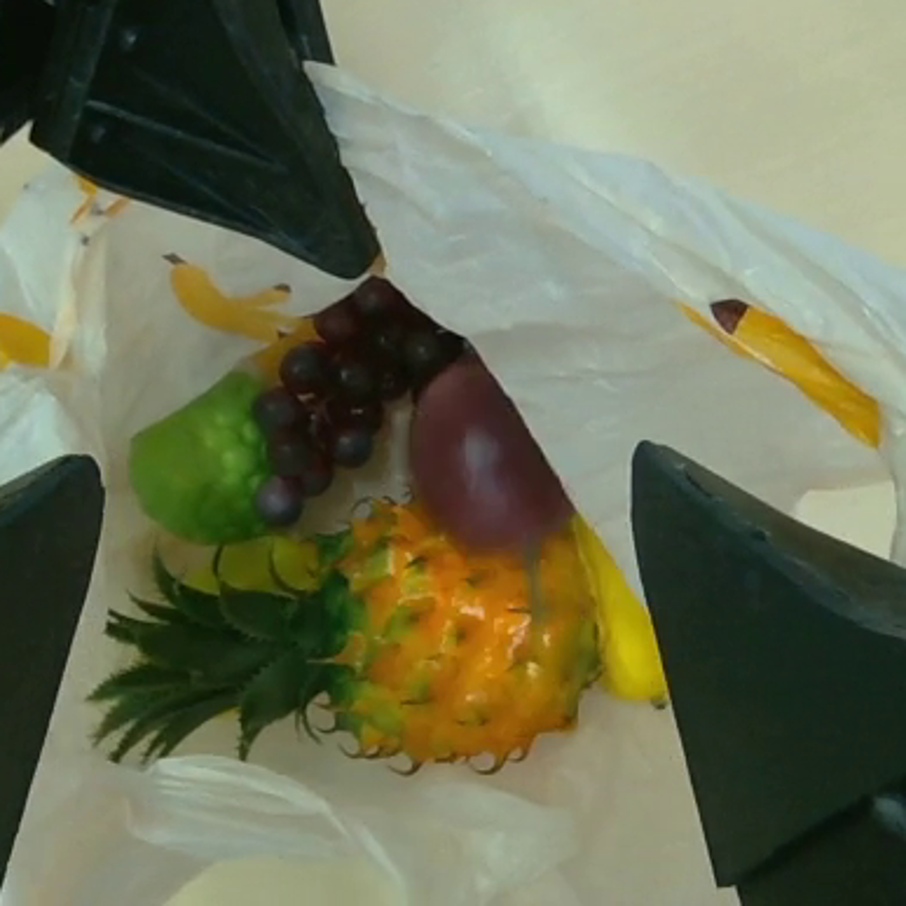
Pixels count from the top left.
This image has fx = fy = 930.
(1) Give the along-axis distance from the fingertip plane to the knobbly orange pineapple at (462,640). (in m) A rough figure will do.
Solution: 0.05 m ahead.
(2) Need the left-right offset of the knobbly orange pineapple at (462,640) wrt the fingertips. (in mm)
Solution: Around 28 mm right.
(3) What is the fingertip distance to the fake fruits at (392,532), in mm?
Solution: The gap is 191 mm.
